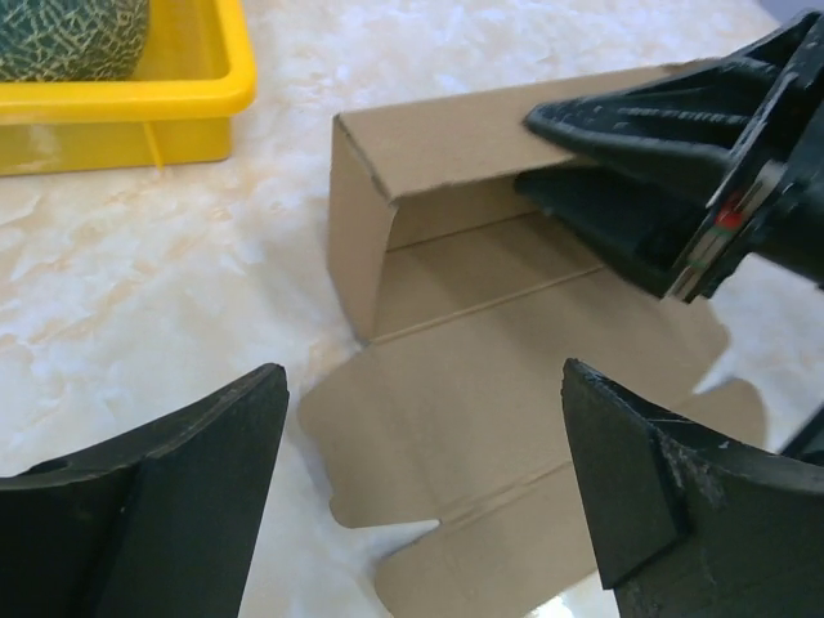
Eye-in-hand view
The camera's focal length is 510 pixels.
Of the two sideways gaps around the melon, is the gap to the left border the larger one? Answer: No.
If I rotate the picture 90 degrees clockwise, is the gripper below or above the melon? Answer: Below.
